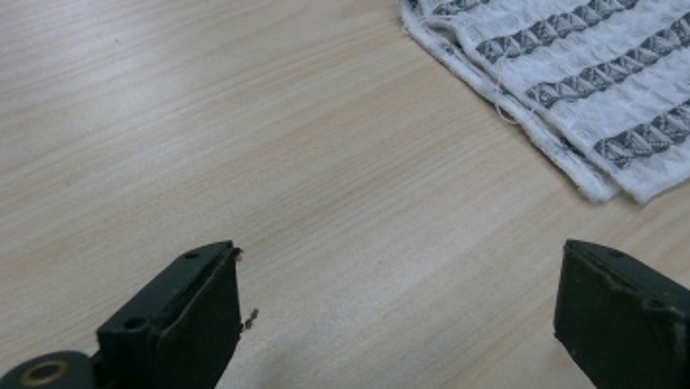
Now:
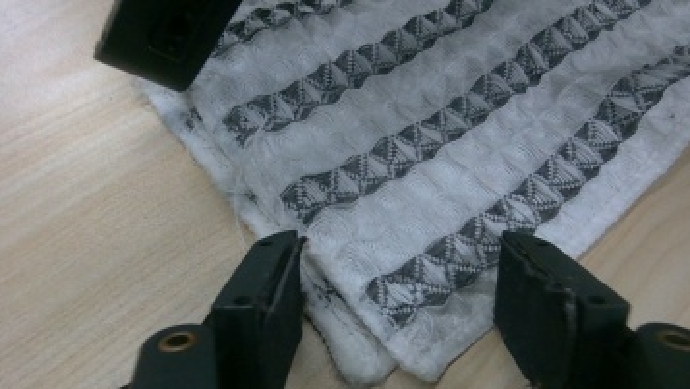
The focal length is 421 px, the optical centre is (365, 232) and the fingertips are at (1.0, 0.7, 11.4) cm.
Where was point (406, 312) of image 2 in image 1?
[622, 162]
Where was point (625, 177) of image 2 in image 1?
out of view
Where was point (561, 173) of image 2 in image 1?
out of view
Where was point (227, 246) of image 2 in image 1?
[488, 118]
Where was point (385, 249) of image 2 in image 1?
[603, 126]
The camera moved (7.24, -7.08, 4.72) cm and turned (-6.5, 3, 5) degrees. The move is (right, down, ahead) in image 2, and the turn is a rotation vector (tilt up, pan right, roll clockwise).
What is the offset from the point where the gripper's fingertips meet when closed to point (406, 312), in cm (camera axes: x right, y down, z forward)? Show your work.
Same point in image 1: (622, 162)
Lens distortion: small
Corrected for the turn = (622, 162) rotated by (6.5, -3, -5) degrees = (590, 93)
Parallax in y = 93 - 312 = -219 px
Pixels from centre = 93 - 232 = -139 px
Depth = (focal length × move down - pixels from centre × move ahead) / parallax = (421 × (-7.08) - (-139) × 4.72) / (-219) = (-2980.68 - (-656.08)) / (-219) = -2324.6 / (-219) = 10.6 cm
Right of the camera = (x - centre x) × depth / focal length = (406 - 365) × 10.6 / 421 = 1.0 cm
Down from the camera = (y - centre y) × depth / focal length = (312 - 232) × 10.6 / 421 = 2.0 cm
From the fingertips = (right, down, depth) - fingertips = (1.0, 2.0, 10.6) - (1.0, 0.7, 11.4) = (0.0, 1.3, -0.8) cm
Between the fingers? yes
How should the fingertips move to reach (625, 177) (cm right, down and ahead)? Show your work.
Same point in image 1: out of view, so can't triangulate
Depth ≈ 12.5 cm
Right of the camera = (x - centre x) × depth / focal length = (625 - 365) × 12.5 / 421 = 7.7 cm
Down from the camera = (y - centre y) × depth / focal length = (177 - 232) × 12.5 / 421 = -1.6 cm
From the fingertips = (right, down, depth) - fingertips = (7.7, -1.6, 12.5) - (1.0, 0.7, 11.4) = (6.7, -2.3, 1.1) cm
Between the fingers? no
